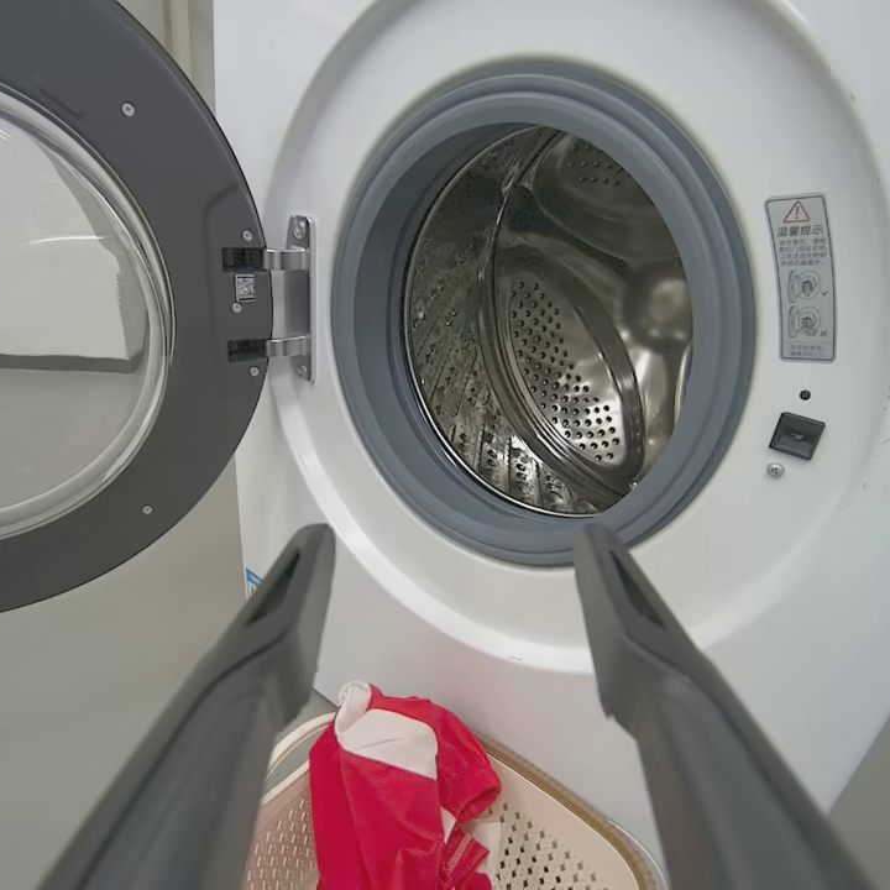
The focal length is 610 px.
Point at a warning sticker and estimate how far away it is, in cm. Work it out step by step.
Pixel: (800, 224)
Edge pixels: (796, 197), (812, 359)
Apparent size = sqrt((812 - 796)^2 + (359 - 197)^2) = 163 px
Physical size: about 8.3 cm
Distance from the camera = focal length * physical size / apparent size = 610 * 8.3 / 163 = 31.1 cm
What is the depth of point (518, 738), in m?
0.527
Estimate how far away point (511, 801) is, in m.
0.534
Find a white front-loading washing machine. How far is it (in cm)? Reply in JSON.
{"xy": [647, 267], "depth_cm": 70.0}
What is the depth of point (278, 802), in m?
0.495
